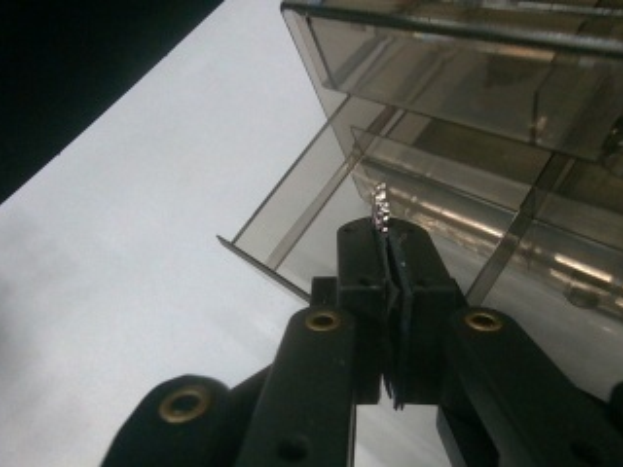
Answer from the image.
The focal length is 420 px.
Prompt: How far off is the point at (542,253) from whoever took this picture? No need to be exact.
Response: 0.15 m

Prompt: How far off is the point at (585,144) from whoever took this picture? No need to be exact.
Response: 0.10 m

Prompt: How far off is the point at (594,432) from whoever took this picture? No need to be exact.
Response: 0.05 m

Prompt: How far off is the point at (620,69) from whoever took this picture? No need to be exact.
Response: 0.08 m

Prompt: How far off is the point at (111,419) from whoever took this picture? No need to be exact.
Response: 0.20 m

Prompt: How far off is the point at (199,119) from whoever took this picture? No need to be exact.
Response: 0.31 m

